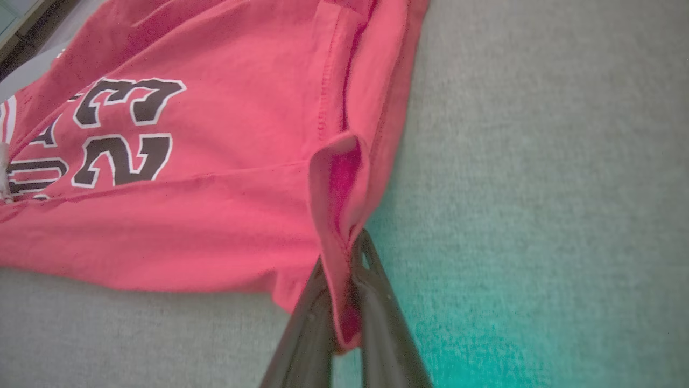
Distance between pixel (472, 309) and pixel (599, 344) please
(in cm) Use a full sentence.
The 3D distance between pixel (472, 309) and pixel (599, 344) comes to 4.1 cm.
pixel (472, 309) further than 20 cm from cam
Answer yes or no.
No
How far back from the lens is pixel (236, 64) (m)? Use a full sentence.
Pixel (236, 64) has a depth from the camera of 0.160 m.
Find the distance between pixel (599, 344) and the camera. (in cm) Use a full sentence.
Relative to the camera, pixel (599, 344) sits at a depth of 8.5 cm.
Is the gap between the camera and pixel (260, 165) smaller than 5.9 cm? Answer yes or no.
No
